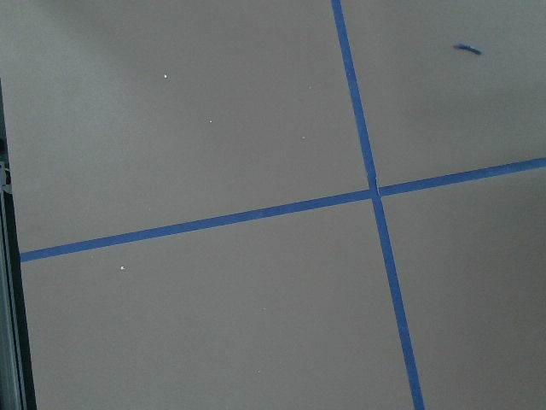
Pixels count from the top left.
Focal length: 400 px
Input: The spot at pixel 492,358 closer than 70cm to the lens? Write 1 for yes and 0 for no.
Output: 1
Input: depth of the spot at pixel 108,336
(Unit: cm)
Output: 42.3cm
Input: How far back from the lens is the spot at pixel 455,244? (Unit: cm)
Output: 40.5cm
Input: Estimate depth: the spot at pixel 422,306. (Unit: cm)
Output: 40.2cm
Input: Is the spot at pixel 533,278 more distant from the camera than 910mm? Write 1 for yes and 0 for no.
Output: 0
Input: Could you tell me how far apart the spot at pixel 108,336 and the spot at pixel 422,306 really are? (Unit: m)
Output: 0.330m
